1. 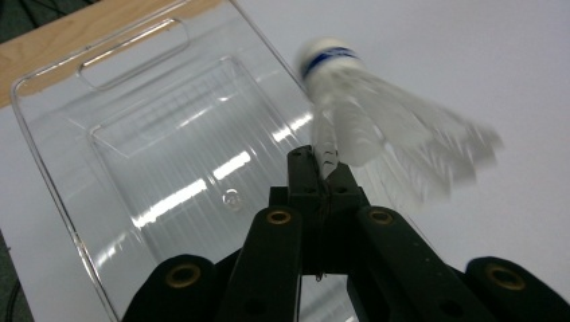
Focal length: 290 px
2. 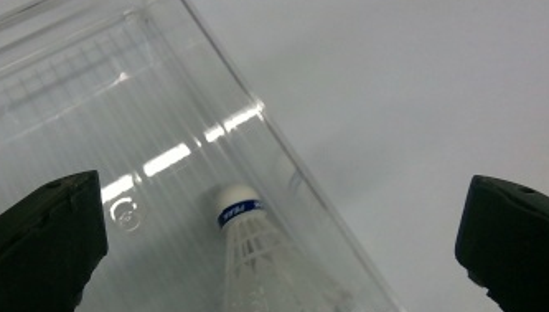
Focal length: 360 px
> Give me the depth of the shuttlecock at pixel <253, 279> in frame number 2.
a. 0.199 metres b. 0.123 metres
a
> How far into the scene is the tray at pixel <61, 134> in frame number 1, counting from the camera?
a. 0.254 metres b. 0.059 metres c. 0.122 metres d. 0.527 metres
a
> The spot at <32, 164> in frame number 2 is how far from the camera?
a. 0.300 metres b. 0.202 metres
b
